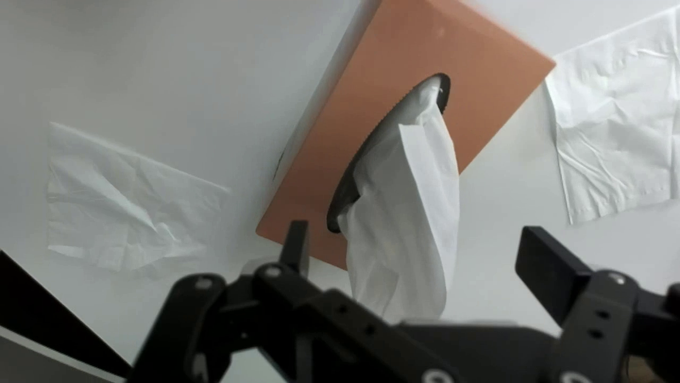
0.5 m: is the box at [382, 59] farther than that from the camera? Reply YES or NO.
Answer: NO
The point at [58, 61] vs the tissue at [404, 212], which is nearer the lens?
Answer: The tissue at [404, 212] sits closer.
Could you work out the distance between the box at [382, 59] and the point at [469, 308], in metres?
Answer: Somewhere around 0.462 m.
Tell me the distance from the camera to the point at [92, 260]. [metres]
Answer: Roughly 0.568 m.
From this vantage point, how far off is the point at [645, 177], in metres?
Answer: I'd say 0.432 m.
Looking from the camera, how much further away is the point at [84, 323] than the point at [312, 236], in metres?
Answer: The point at [84, 323] is farther by 0.326 m.
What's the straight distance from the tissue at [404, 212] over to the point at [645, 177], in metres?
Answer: approx 0.351 m
